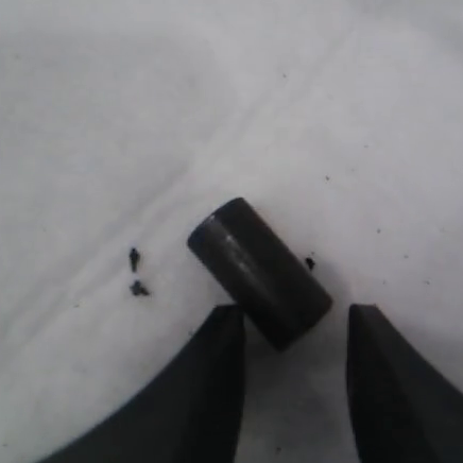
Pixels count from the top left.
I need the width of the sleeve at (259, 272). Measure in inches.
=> It's about 0.7 in across.
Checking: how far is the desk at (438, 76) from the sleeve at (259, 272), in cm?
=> Close to 8.2 cm.
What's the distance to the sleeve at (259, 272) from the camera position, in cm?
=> The camera is 11.6 cm from the sleeve at (259, 272).
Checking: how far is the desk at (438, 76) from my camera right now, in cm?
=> Maybe 15.5 cm.
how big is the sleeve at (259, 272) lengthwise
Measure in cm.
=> About 3.4 cm.
